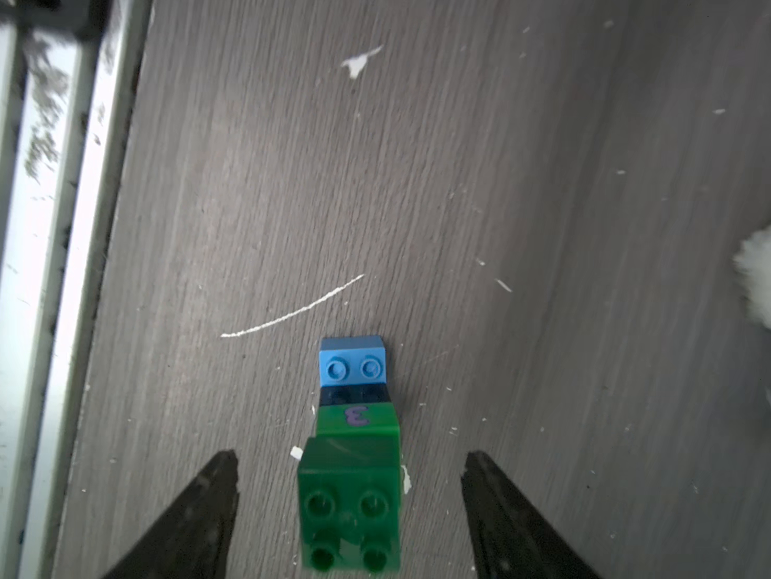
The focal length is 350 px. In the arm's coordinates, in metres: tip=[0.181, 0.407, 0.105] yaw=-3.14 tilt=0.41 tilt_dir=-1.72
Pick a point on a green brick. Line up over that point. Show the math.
Green brick: at (352, 505)
Spot straight below the gripper: (350, 371)
Gap right in the picture ≈ -0.001 m
Gap up in the picture ≈ -0.019 m
Picture right, in the arm's axes = (cos(yaw), sin(yaw)) = (cos(-3.14), sin(-3.14)) = (-1.000, -0.002)
Picture up, in the arm's axes = (-sin(yaw), cos(yaw)) = (0.002, -1.000)
Move = gap right × picture right + gap up × picture up = -0.001 × (-1.000, -0.002) + (-0.019) × (0.002, -1.000) = (0.001, 0.019) m
Target = tip + move = (0.181, 0.407) + (0.001, 0.019) = (0.182, 0.426) m
Distance to move = √(0.001² + 0.019²) = 0.019 m
Lined up before the move (within 0.02 m)? 0.019 < 0.02, so yes
